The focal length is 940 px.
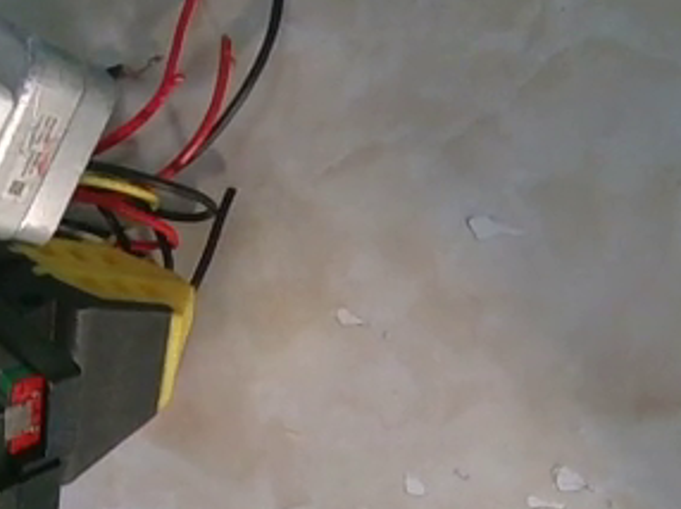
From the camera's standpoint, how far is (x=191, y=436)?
32.0 cm

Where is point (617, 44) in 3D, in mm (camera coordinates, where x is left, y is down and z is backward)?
(-70, -52, -245)

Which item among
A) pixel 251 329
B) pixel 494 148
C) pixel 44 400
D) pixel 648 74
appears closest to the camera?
pixel 44 400

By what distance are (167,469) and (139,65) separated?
5.57 inches

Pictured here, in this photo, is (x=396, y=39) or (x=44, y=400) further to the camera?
(x=396, y=39)

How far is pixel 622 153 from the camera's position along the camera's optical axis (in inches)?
9.60

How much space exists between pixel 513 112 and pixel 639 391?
81 millimetres

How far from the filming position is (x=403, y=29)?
27.9cm

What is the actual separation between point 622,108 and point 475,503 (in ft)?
0.373

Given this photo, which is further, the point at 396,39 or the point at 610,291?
the point at 396,39

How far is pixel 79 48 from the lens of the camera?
0.351m

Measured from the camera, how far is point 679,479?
23.2 centimetres

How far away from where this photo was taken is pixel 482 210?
0.264 meters

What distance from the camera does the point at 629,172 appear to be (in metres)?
0.242

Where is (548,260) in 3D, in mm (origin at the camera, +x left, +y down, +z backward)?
(-56, 2, -253)

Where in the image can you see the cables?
[189,160]

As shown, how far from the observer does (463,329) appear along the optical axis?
26.6 centimetres

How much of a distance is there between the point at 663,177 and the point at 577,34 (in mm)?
44
